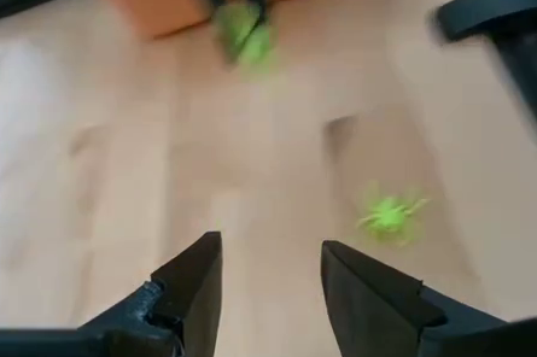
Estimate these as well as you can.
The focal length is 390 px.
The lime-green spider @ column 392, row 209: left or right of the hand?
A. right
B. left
A. right
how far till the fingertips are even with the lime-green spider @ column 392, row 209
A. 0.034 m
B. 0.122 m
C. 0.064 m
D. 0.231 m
C. 0.064 m
